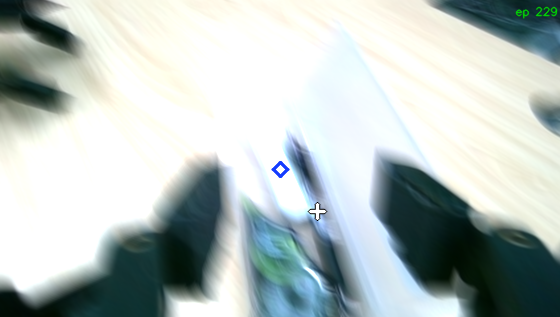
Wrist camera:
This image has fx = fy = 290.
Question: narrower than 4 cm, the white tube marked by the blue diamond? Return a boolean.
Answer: true

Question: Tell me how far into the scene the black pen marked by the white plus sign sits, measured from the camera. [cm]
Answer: 21.8 cm

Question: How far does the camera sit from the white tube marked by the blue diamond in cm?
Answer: 22.5 cm

